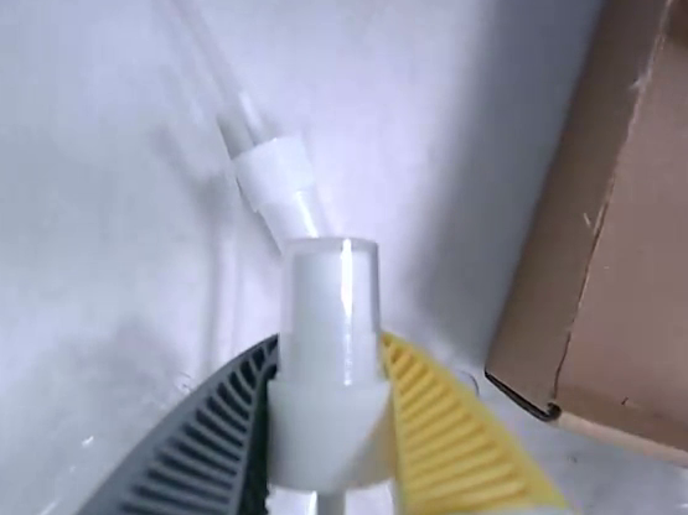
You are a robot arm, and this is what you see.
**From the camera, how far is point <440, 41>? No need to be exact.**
8 in

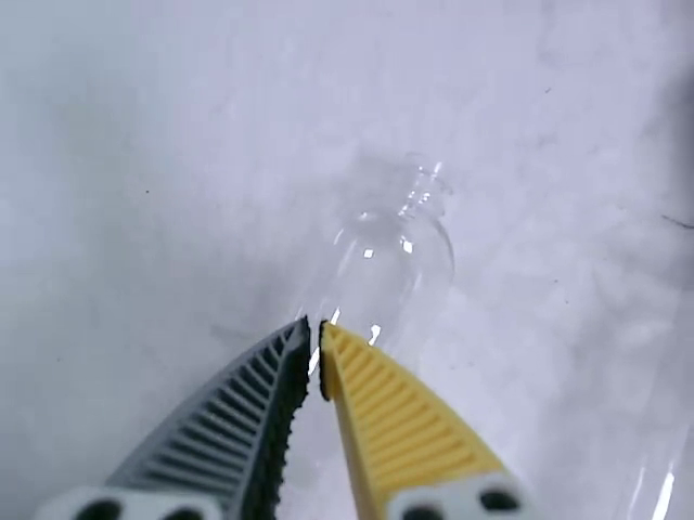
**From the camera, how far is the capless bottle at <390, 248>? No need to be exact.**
7 in

